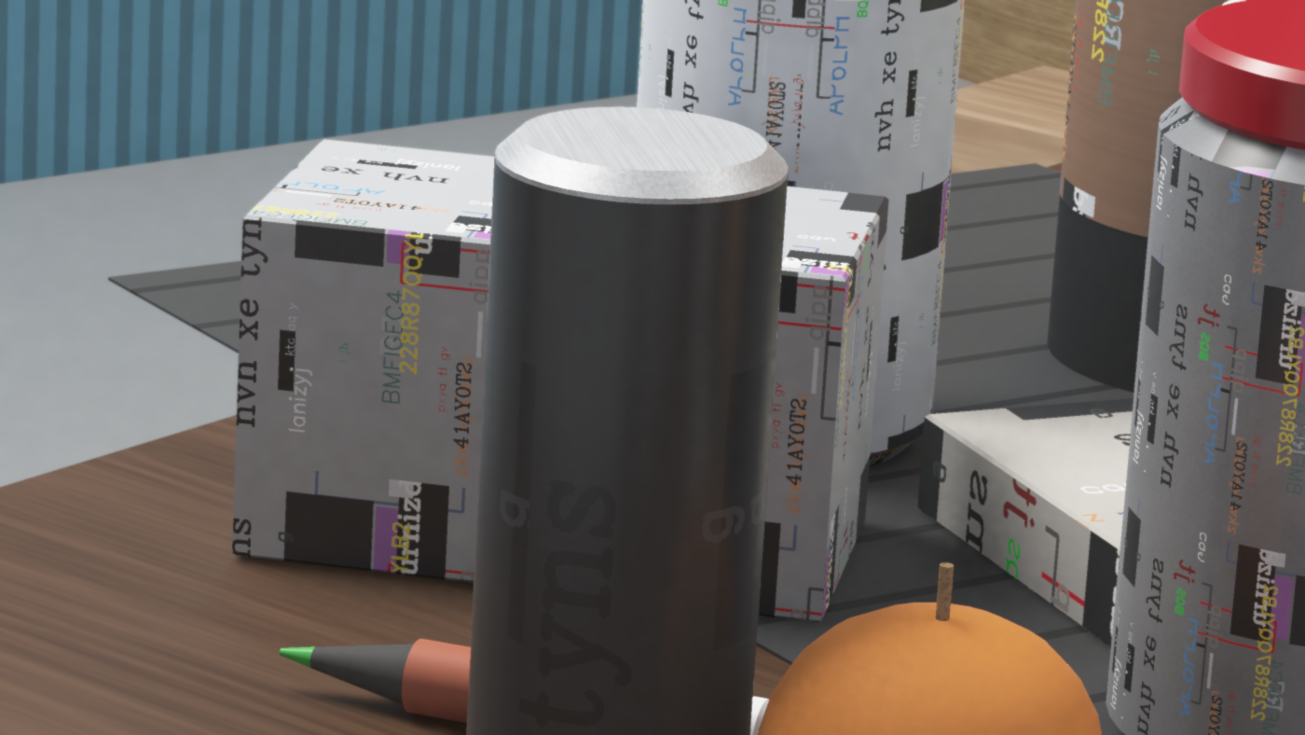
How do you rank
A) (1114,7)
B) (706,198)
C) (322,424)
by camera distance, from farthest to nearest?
(1114,7) → (322,424) → (706,198)

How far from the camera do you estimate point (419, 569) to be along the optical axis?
3.348 ft

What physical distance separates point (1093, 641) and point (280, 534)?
176 millimetres

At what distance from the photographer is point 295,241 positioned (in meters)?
1.004

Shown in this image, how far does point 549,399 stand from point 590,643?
46 mm

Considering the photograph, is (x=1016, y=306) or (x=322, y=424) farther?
(x=1016, y=306)

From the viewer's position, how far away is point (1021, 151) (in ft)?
7.526

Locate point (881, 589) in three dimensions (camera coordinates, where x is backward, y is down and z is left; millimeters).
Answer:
(-1031, 48, -50)

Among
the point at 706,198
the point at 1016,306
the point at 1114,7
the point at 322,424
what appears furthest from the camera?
the point at 1016,306

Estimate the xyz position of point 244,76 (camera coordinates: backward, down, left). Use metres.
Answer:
(-4.888, -0.299, 0.419)

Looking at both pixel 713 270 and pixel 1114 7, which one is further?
pixel 1114 7

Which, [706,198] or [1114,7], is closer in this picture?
[706,198]

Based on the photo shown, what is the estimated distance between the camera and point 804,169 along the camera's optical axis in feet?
3.526

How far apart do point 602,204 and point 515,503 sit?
60 millimetres

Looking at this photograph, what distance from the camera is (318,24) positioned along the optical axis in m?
4.931

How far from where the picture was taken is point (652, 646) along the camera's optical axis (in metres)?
0.861

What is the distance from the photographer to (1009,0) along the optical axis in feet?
17.415

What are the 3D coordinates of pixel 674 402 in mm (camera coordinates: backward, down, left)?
(-847, 6, -4)

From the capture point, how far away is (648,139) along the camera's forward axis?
858 millimetres

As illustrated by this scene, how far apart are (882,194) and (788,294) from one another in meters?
0.100

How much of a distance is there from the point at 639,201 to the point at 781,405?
6.58 inches

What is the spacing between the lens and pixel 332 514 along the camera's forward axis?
1021 mm

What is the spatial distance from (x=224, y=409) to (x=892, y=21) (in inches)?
119.94
